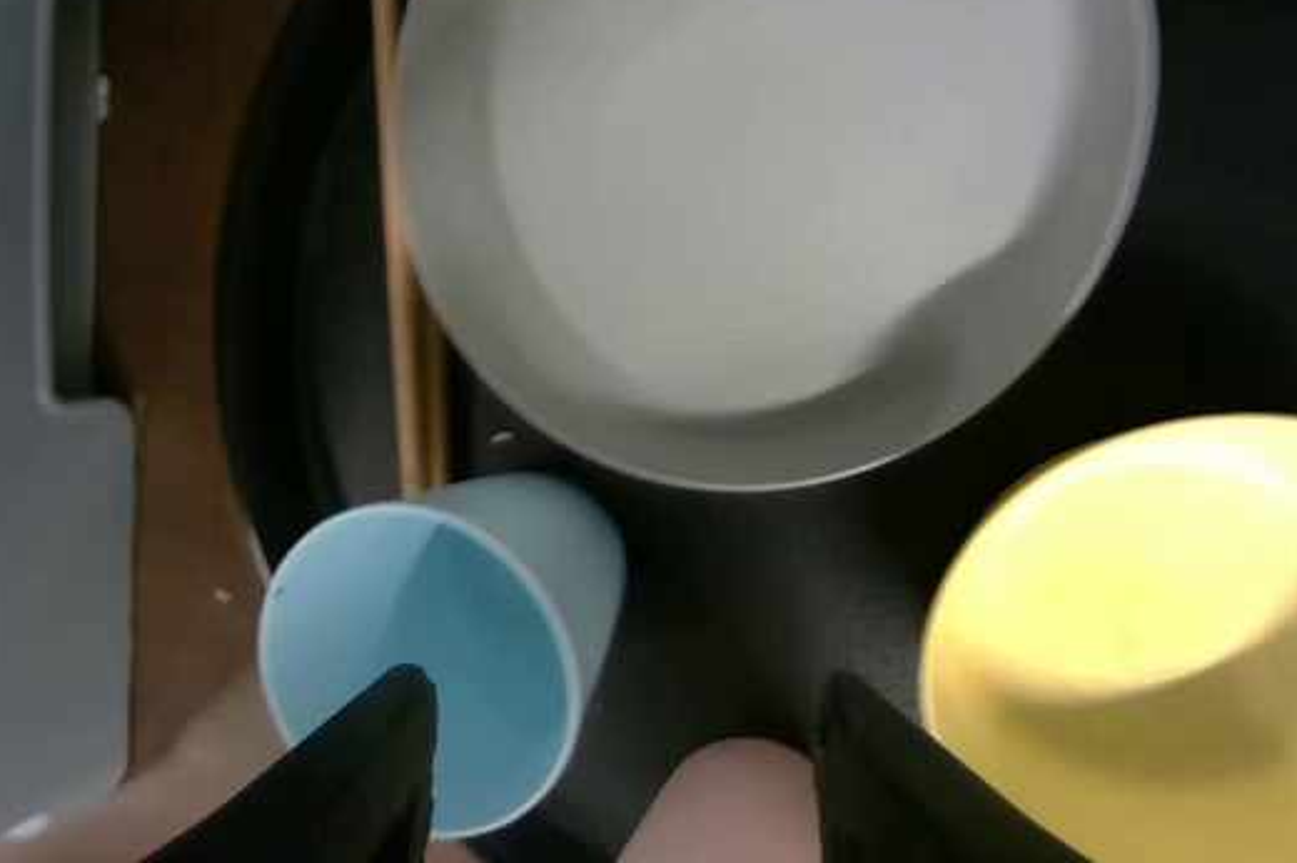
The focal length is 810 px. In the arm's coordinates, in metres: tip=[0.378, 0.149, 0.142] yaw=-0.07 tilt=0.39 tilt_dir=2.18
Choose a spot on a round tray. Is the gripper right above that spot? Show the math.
Round tray: pixel (1255, 310)
Where the gripper would land: (738, 484)
Offset right in the image ≈ 0.122 m
Offset up in the image ≈ 0.047 m
Image right, in the arm's axes = (cos(yaw), sin(yaw)) = (cos(-0.07), sin(-0.07)) = (0.998, -0.070)
Image up, in the arm's axes = (-sin(yaw), cos(yaw)) = (0.070, 0.998)
Move = offset right × image right + offset up × image up = 0.122 × (0.998, -0.070) + 0.047 × (0.070, 0.998) = (0.125, 0.038) m
Goal = tip + move = (0.378, 0.149) + (0.125, 0.038) = (0.503, 0.187) m
Distance to move = √(0.125² + 0.038²) = 0.131 m
Lined up (within 0.02 m)? 0.131 ≥ 0.02, so no
